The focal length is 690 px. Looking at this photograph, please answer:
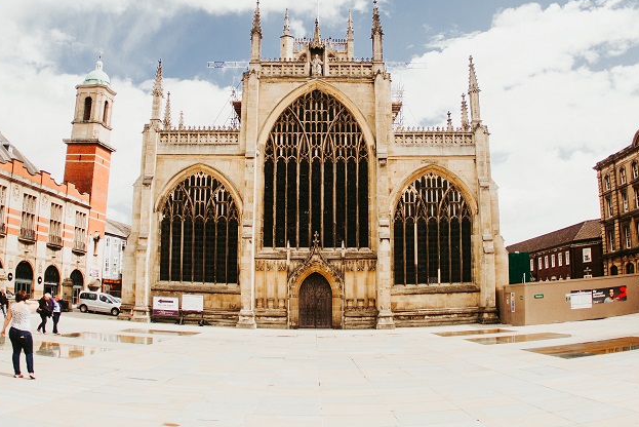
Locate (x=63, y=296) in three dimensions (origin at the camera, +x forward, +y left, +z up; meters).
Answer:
(48.84, 17.59, -5.37)

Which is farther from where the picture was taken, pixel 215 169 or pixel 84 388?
pixel 215 169

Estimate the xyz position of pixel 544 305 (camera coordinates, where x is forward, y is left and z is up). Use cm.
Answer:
(3772, -1181, -458)

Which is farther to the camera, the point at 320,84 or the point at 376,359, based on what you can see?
the point at 320,84

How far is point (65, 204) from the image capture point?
59.3m

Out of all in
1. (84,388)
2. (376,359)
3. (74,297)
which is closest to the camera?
(84,388)

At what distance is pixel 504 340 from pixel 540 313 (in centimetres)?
1162

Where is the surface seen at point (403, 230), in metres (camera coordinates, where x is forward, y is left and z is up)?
(43.75, -5.22, -0.82)

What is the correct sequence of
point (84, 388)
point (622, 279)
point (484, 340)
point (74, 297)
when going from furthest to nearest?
point (74, 297) → point (622, 279) → point (484, 340) → point (84, 388)

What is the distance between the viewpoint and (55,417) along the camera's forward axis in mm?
10656

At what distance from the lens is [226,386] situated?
48.9ft

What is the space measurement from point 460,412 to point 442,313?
3131 centimetres

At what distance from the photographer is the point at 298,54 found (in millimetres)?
46497

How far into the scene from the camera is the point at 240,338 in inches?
1253

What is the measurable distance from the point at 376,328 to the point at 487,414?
97.8 feet

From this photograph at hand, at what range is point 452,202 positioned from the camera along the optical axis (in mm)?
43848

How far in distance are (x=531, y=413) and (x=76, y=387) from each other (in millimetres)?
8152

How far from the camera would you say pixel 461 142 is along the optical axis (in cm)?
4410

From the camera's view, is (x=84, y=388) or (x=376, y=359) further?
(x=376, y=359)

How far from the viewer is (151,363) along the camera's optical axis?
59.9ft

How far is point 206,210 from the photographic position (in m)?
43.5

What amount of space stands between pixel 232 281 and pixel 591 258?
45732 mm

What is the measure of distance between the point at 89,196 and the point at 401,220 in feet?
114
